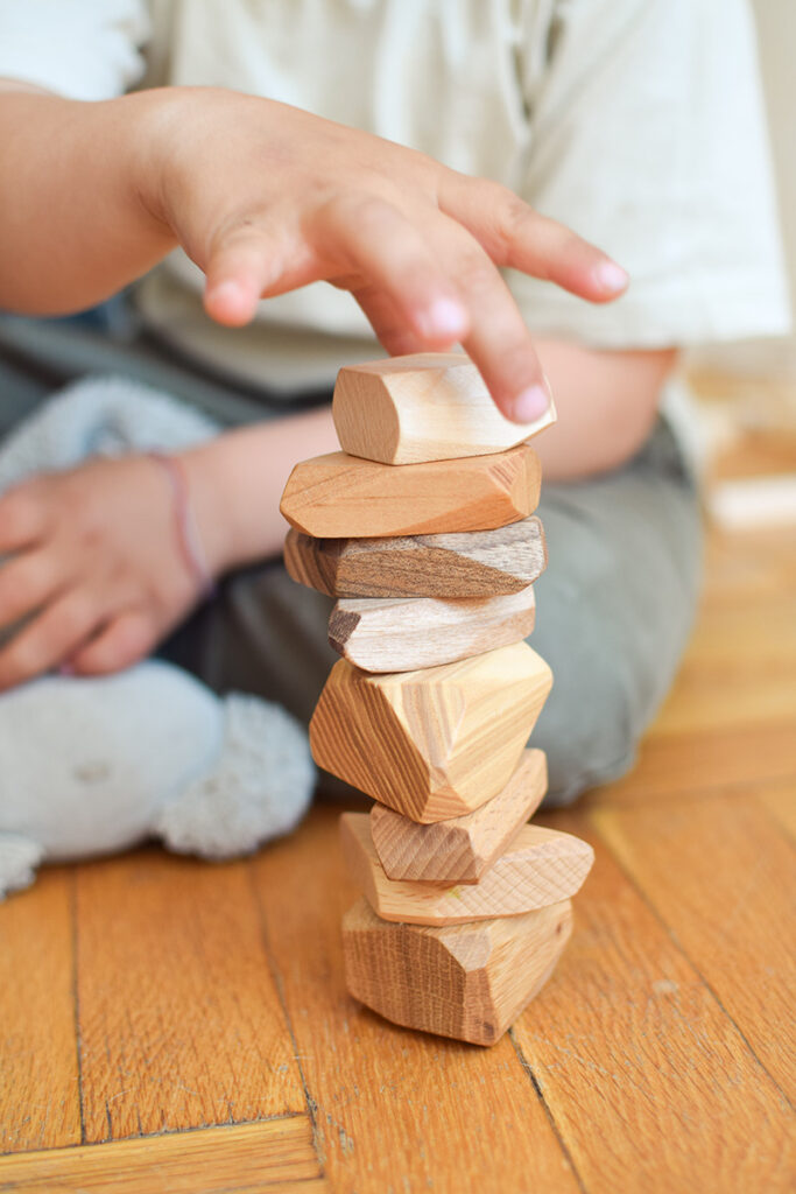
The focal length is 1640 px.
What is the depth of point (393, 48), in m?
0.541
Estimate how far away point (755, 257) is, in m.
0.548
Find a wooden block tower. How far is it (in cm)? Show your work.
Location: (435, 693)
Edges: (406, 358), (473, 1041)
Apparent size = √((473 - 406)² + (1041 - 358)²) = 686 px
Real size ≈ 15.7 cm
Distance from the camera = focal length · real size / apparent size = 1640 · 15.7 / 686 = 37.5 cm
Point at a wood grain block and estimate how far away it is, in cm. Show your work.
Location: (421, 562)
Edges: (288, 567), (546, 557)
Apparent size = √((546 - 288)² + (567 - 557)²) = 258 px
Real size ≈ 5.9 cm
Distance from the camera = focal length · real size / apparent size = 1640 · 5.9 / 258 = 37.5 cm
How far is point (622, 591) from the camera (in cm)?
54.2
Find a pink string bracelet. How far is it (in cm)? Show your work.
Location: (187, 524)
Edges: (161, 452), (208, 596)
Apparent size = √((208 - 161)² + (596 - 452)²) = 151 px
Real size ≈ 4.9 cm
Distance from the camera = focal length · real size / apparent size = 1640 · 4.9 / 151 = 53.2 cm
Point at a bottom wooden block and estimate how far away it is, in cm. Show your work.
Location: (452, 968)
Edges: (347, 974), (555, 963)
Apparent size = √((555 - 347)² + (974 - 963)²) = 208 px
Real size ≈ 5.0 cm
Distance from the camera = focal length · real size / apparent size = 1640 · 5.0 / 208 = 39.4 cm
